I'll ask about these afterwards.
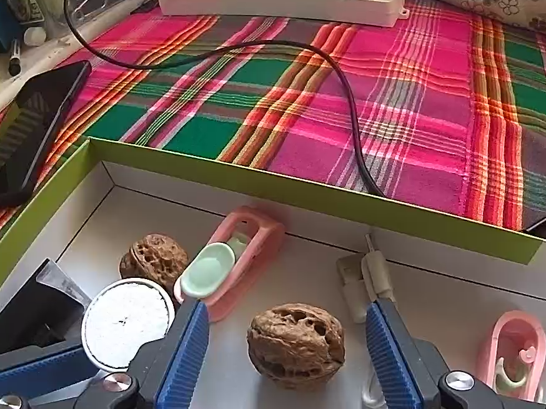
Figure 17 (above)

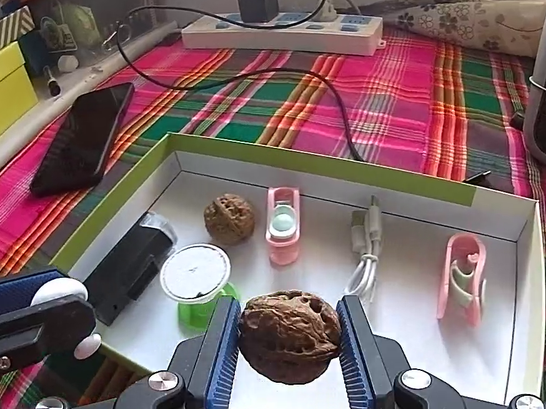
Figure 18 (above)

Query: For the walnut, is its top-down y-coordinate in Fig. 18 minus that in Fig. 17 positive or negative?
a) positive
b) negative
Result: b
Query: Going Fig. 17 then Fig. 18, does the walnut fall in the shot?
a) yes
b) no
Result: b
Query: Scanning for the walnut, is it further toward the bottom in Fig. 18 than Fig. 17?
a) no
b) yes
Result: a
